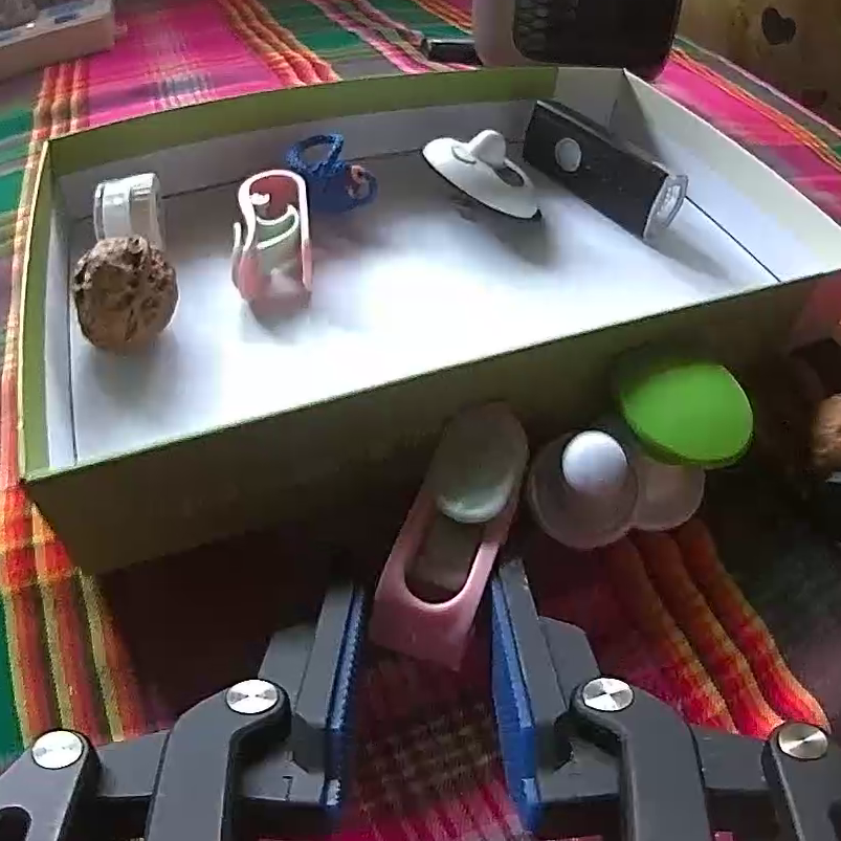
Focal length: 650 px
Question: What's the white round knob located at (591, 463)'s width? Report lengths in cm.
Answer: 1.4 centimetres.

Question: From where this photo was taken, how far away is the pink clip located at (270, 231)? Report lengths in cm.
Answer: 18.4 centimetres.

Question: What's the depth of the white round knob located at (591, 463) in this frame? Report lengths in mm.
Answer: 120 millimetres.

